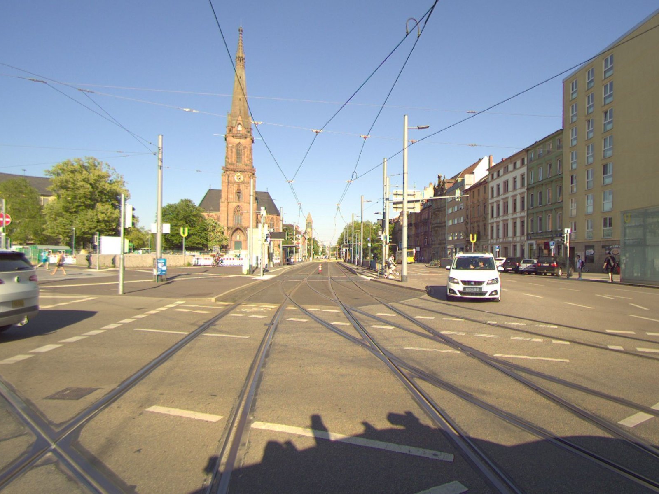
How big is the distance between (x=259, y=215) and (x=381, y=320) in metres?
21.6

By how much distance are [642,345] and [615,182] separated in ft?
133

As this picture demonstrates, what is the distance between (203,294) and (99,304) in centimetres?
347

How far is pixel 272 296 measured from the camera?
14859 millimetres

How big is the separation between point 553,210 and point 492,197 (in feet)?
63.1

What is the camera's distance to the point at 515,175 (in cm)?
6067

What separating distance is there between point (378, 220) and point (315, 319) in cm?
2414

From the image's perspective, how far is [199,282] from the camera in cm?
2145

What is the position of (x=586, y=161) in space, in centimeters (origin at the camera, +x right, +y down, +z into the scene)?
(2867, -920, 4357)

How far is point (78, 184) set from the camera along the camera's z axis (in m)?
82.0

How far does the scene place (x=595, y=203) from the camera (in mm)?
42048

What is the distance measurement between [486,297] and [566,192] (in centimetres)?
4137

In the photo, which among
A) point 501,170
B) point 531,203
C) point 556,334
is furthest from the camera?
point 501,170

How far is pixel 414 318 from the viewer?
9.63 m

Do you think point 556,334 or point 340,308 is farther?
point 340,308

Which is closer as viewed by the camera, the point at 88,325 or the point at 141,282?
the point at 88,325

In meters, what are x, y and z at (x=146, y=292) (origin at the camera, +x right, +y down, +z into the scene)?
(-6.92, 1.68, 15.92)

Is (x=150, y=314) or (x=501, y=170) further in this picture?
(x=501, y=170)

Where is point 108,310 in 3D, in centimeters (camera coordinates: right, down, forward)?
(-577, 161, 1104)

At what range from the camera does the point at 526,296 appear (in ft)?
46.4

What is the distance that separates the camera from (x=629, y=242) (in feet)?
73.7

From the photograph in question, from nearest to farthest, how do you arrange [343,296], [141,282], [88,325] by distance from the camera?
[88,325], [343,296], [141,282]

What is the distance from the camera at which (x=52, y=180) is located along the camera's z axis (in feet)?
275
